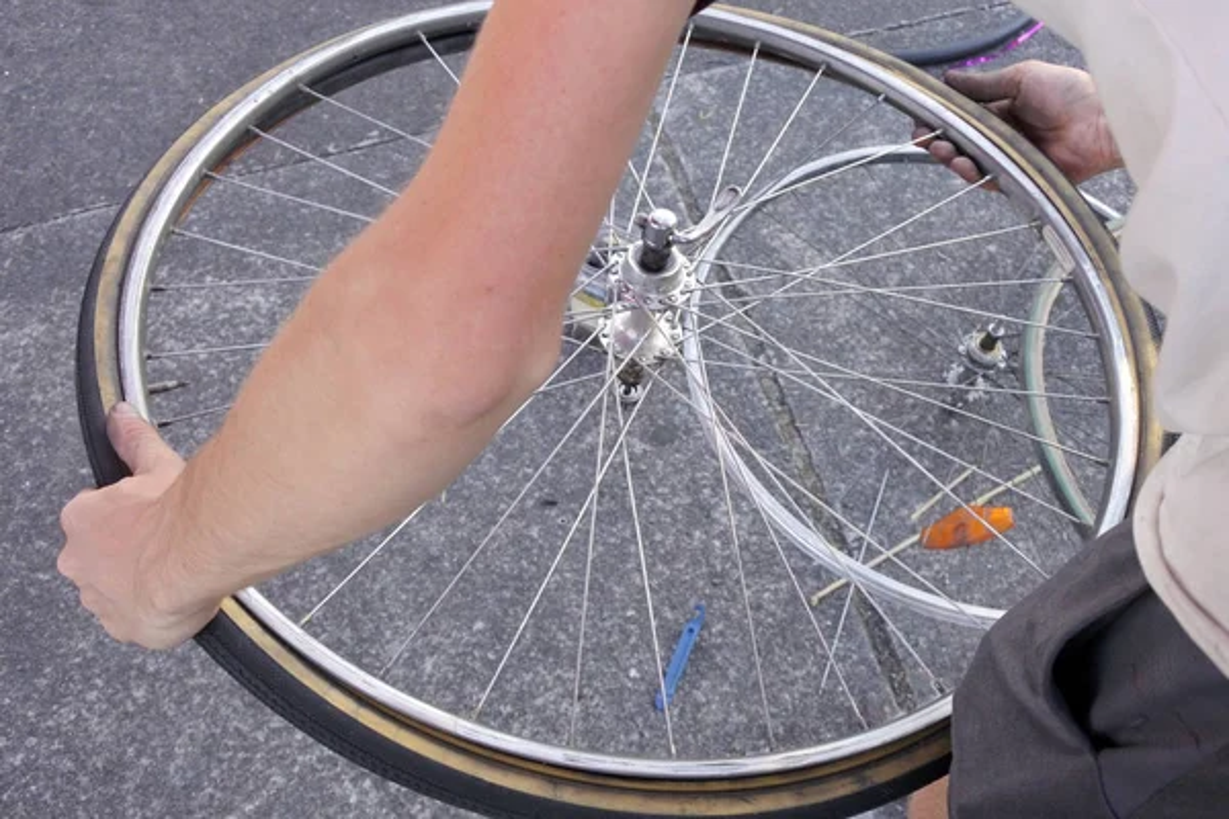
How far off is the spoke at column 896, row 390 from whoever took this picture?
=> 133.9 cm.
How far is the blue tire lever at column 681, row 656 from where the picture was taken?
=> 132.8 cm.
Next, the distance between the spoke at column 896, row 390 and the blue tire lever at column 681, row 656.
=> 26.6 cm.
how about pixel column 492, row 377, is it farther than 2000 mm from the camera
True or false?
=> False.
